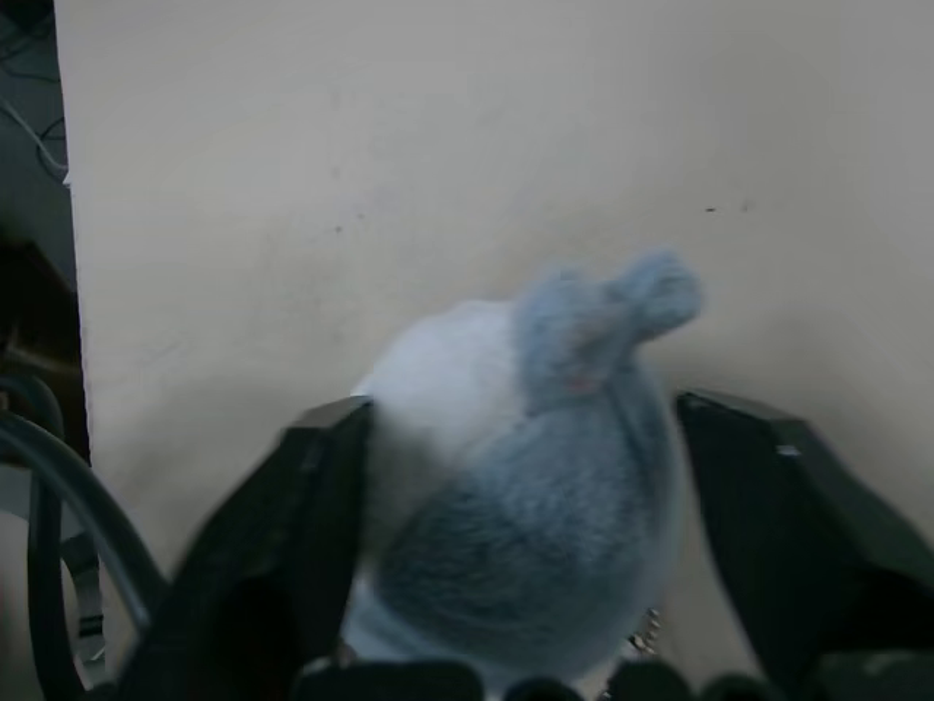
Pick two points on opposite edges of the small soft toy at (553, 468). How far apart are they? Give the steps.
Real span ≈ 5.3 cm
Opposite edges: (371, 450), (680, 481)
Apparent span = √((680 − 371)² + (481 − 450)²) = 311 px
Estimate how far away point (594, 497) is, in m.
0.088
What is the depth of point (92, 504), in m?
0.103
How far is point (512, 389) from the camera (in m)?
0.091
